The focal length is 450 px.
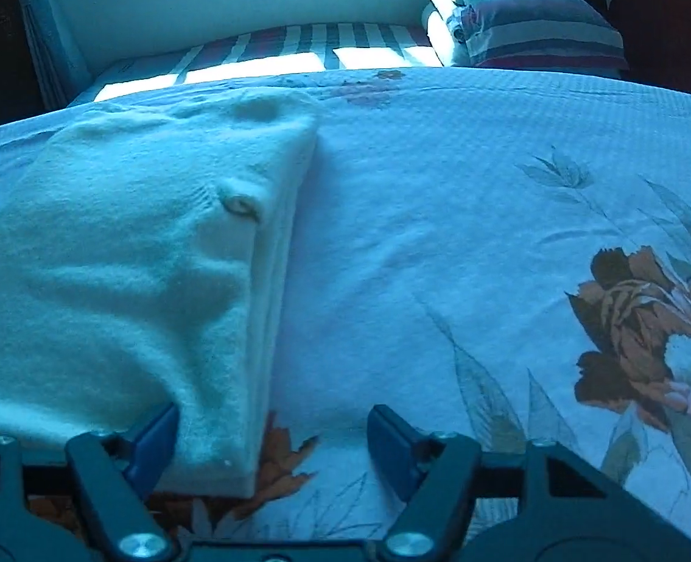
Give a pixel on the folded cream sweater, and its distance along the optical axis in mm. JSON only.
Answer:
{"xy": [144, 273], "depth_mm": 176}

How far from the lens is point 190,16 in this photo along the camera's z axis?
1.587 m

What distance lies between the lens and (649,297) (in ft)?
0.634

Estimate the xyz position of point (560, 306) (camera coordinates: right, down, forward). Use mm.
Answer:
(99, 10, 193)

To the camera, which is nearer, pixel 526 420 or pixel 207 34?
pixel 526 420

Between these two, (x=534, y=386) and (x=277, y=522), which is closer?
(x=277, y=522)

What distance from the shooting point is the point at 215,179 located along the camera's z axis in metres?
0.203

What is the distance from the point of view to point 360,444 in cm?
15.3

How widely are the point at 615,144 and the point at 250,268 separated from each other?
298 millimetres

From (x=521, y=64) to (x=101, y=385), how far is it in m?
1.223

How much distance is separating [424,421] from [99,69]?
6.937 ft

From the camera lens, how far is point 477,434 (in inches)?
6.01

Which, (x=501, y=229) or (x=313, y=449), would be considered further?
(x=501, y=229)

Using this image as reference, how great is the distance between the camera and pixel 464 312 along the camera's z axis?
19.3 centimetres

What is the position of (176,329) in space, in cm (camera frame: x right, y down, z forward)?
(-6.3, 1.8, 16.1)

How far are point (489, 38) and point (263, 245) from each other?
44.02 inches

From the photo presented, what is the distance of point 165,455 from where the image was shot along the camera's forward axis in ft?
0.359

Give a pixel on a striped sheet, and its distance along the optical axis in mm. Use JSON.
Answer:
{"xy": [307, 47], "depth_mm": 1442}

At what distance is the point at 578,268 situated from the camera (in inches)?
8.25
